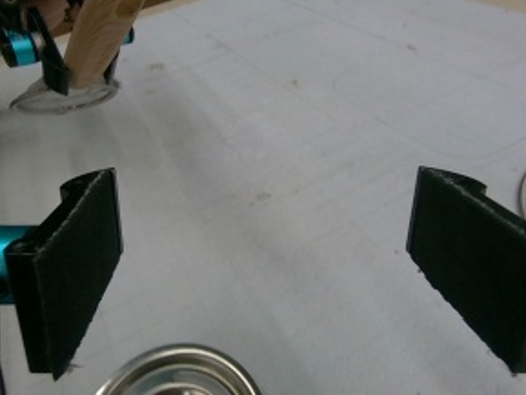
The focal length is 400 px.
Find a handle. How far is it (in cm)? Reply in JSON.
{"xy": [104, 40], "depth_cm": 16.7}
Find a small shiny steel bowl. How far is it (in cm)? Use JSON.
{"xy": [179, 370], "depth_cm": 16.3}
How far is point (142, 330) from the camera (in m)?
0.19
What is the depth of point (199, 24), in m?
0.51
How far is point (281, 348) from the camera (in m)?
0.17
